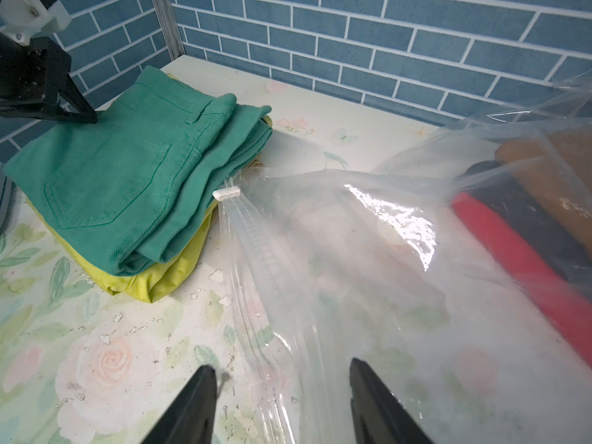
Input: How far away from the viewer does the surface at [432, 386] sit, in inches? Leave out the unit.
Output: 10.6
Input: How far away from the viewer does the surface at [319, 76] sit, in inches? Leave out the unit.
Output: 24.0
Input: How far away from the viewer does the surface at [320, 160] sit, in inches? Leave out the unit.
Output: 18.2
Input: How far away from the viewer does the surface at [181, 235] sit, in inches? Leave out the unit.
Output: 10.4
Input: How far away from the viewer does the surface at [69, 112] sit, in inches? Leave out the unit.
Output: 10.9
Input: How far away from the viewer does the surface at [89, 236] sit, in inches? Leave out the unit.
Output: 9.1
